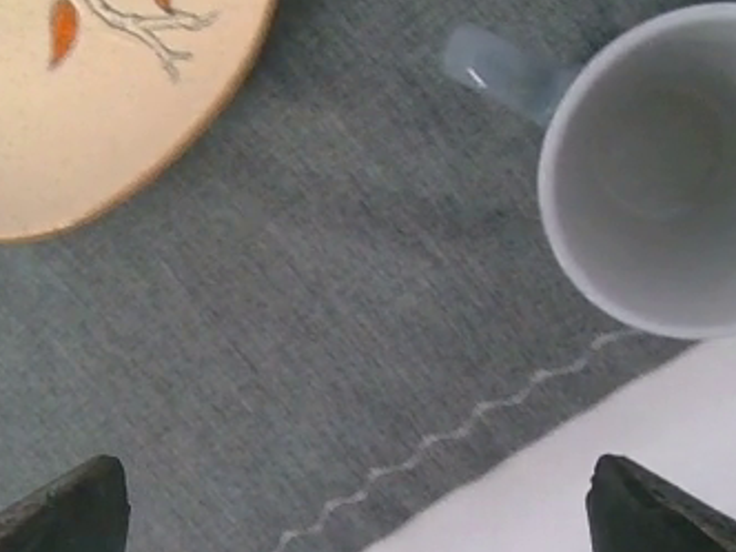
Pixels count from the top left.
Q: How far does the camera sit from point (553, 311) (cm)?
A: 28.3 cm
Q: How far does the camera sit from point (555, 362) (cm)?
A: 28.6 cm
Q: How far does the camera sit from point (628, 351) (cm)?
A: 28.1 cm
